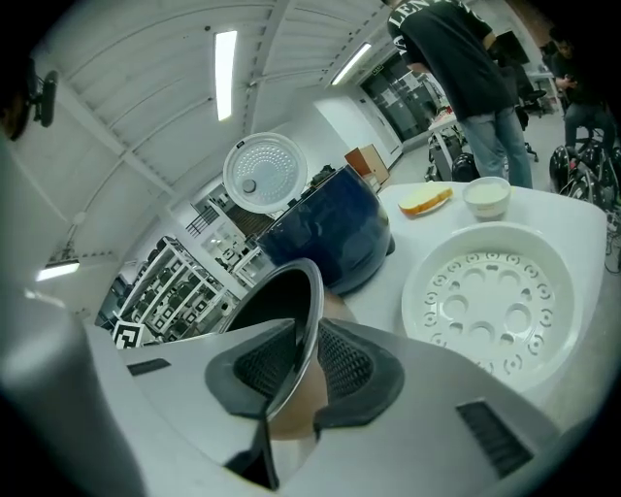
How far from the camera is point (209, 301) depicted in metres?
2.291

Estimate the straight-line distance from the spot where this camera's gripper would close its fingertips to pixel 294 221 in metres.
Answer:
0.146

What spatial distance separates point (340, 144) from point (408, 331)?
11.791ft

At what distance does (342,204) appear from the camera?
0.223 meters

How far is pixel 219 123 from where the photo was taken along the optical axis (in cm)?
188.3

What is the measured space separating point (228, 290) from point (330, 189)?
3.174m

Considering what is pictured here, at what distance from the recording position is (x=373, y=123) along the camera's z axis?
3060mm

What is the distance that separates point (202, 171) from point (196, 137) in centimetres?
80.8

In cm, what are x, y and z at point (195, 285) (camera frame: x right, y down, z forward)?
(-198.2, 71.3, 215.7)

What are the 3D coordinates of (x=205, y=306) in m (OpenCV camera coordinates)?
(-1.900, 1.124, 2.262)

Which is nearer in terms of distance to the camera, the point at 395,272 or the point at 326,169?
the point at 395,272

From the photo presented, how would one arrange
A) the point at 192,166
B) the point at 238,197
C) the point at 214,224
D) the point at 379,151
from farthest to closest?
the point at 214,224
the point at 379,151
the point at 192,166
the point at 238,197

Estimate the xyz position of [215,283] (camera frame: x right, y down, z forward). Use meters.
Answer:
(-1.809, 0.756, 2.546)

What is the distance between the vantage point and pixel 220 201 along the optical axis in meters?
4.889

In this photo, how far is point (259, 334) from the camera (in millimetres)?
76

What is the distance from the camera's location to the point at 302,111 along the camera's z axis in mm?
2648

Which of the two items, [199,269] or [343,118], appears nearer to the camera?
[199,269]

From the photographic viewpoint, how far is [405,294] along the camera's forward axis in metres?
0.173

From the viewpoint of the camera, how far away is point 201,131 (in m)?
1.714

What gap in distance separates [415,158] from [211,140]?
4389 millimetres

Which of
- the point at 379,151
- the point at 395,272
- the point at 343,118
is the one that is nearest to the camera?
the point at 395,272

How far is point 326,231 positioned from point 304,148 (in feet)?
13.702

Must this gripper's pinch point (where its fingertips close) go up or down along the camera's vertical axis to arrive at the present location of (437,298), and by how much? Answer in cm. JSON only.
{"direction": "down", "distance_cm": 2.3}

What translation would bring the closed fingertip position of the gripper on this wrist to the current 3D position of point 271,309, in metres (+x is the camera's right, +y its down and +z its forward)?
(-0.049, 0.043, 0.101)

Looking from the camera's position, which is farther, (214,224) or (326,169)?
(214,224)

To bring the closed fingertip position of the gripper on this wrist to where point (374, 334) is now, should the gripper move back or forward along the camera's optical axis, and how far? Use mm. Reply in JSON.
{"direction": "back", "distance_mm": 33}

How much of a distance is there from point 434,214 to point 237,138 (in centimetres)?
382.4
